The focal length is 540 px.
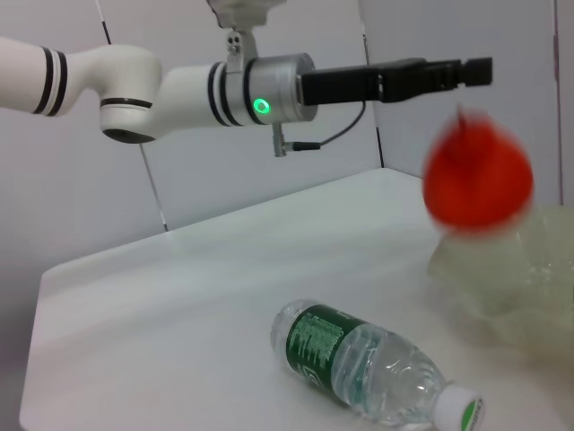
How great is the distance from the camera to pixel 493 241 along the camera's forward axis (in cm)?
55.0

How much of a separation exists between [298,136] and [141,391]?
55.4cm

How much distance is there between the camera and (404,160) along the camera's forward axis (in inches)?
36.74

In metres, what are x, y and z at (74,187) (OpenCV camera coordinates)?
(-0.337, -0.046, 0.844)

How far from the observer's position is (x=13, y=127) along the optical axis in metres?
0.791

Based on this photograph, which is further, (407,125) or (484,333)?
(407,125)

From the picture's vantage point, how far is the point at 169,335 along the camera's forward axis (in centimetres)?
57.5

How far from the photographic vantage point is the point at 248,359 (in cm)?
50.6

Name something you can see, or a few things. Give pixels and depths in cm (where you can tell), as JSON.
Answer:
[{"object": "orange", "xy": [478, 178]}, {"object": "bottle", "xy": [369, 375], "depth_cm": 37.7}]

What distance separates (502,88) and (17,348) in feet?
2.682

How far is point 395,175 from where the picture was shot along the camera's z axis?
94.1 centimetres

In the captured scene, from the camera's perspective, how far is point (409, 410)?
359 mm

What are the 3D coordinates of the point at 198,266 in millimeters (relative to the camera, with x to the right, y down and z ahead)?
(-128, 67, 735)

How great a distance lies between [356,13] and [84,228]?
56.4 centimetres

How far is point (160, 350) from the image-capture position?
55.1cm

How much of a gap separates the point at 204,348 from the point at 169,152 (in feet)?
1.405

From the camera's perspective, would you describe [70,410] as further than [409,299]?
No

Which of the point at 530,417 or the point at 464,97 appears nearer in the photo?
the point at 530,417
